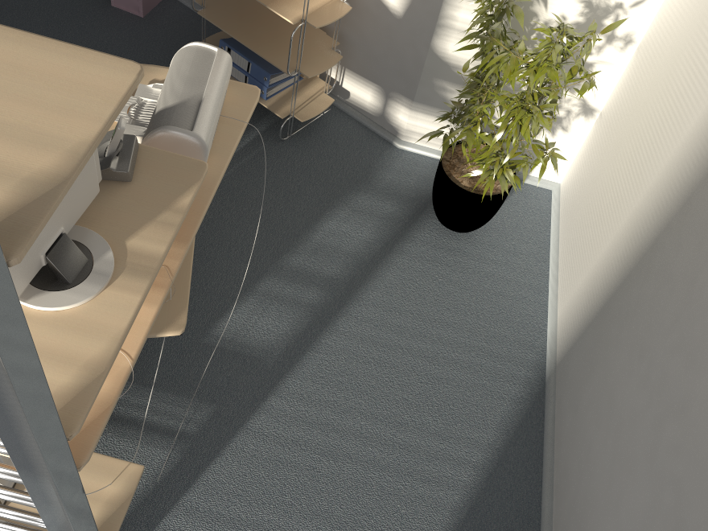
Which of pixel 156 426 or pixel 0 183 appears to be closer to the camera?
pixel 0 183

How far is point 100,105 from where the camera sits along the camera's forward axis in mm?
1189

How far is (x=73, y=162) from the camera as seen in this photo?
1.10 m

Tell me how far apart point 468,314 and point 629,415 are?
961 mm

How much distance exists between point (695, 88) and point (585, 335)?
92 cm

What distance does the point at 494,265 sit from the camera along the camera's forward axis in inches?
122

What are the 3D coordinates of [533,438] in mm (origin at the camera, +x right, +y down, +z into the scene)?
(660, 634, 2615)

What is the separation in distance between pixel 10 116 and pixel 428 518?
1.81 m

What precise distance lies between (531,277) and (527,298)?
12cm

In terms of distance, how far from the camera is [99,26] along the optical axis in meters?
3.63

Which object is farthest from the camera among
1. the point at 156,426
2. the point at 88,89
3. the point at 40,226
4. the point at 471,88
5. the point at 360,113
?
the point at 360,113

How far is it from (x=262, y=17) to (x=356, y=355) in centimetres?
163

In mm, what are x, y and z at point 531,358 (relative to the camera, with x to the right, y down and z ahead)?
(706, 369, 2829)

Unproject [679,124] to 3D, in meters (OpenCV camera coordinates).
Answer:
(1.02, -0.44, 2.22)

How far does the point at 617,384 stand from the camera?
217 cm

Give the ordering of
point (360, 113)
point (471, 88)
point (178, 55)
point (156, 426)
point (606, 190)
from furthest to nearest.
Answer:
1. point (360, 113)
2. point (471, 88)
3. point (606, 190)
4. point (156, 426)
5. point (178, 55)

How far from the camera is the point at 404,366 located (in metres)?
2.71

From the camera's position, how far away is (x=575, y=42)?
7.82 feet

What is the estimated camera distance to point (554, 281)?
10.1 ft

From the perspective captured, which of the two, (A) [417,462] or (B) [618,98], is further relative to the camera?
(B) [618,98]

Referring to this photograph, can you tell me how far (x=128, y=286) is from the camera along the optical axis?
5.49 ft

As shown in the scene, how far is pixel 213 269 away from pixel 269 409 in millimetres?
638
